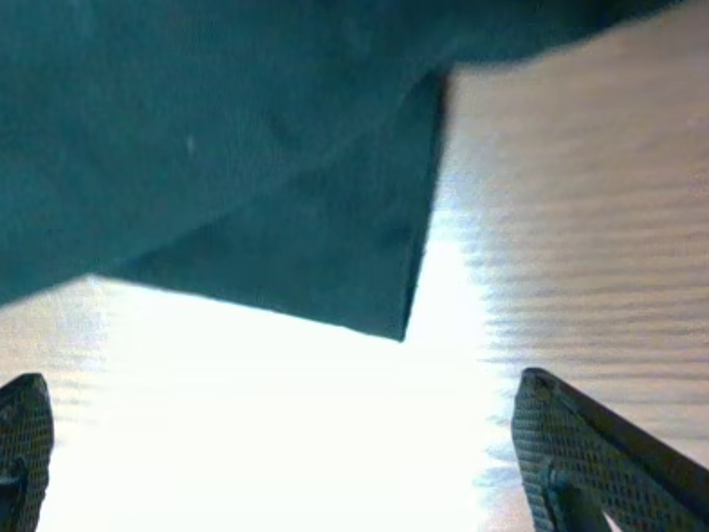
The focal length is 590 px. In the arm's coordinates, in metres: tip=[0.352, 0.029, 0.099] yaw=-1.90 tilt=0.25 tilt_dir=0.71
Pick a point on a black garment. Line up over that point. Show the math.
Black garment: pixel (105, 82)
Where the gripper would land: (348, 214)
Error right in the picture ≈ -0.083 m
Error up in the picture ≈ 0.042 m
Picture right, in the arm's axes = (cos(yaw), sin(yaw)) = (cos(-1.90), sin(-1.90)) = (-0.323, -0.946)
Picture up, in the arm's axes = (-sin(yaw), cos(yaw)) = (0.946, -0.323)
Move = error right * picture right + error up * picture up = -0.083 * (-0.323, -0.946) + 0.042 * (0.946, -0.323) = (0.067, 0.065) m
Target = tip + move = (0.352, 0.029) + (0.067, 0.065) = (0.419, 0.094) m
Distance to move = sqrt(0.067^2 + 0.065^2) = 0.093 m
Lined up to begin with (within 0.02 m)? 0.093 >= 0.02, so no
